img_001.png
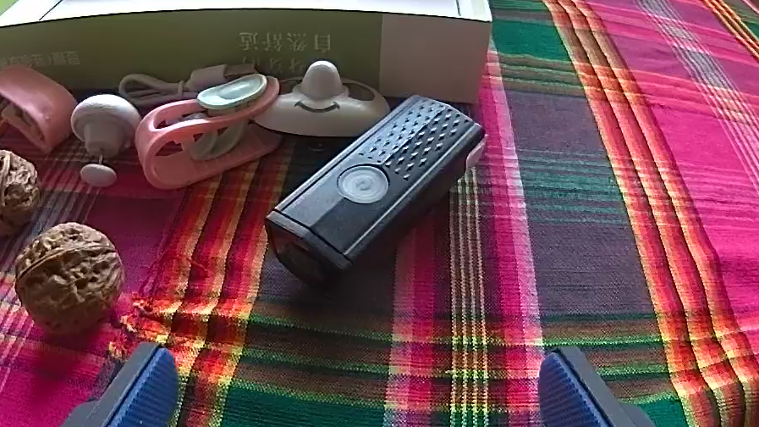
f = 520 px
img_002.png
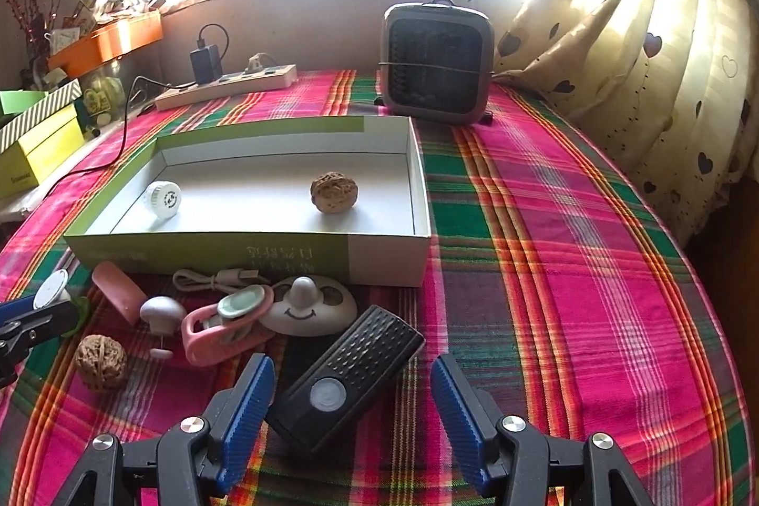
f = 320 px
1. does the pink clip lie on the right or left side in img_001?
left
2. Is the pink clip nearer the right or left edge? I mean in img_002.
left
